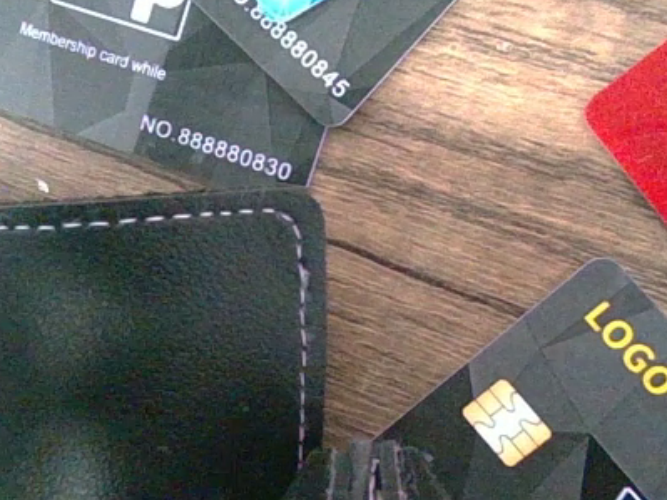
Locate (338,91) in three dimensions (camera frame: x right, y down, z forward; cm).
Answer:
(0.1, -2.4, 9.8)

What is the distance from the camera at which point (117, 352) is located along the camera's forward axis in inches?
3.83

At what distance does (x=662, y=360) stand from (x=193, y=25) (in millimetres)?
87

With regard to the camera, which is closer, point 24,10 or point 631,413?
point 631,413

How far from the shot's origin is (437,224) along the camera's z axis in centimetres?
9.7

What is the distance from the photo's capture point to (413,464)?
0.09 meters

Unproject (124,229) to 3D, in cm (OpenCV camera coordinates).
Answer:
(-3.1, -0.3, 9.6)

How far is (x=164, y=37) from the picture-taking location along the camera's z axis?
4.17 inches

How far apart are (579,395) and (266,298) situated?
0.153 feet

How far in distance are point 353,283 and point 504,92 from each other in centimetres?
3.6

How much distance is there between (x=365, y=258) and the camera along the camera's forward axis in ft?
0.33

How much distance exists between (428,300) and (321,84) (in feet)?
0.12

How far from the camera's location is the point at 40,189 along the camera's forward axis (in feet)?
0.37

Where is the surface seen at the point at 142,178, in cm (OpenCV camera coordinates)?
(-3.2, -1.2, 10.9)

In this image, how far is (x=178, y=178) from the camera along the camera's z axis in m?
0.11

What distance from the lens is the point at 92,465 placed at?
0.10 metres

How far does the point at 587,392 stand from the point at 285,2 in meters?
0.07

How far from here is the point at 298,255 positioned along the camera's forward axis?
0.09 metres

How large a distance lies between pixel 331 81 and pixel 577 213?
4.1cm
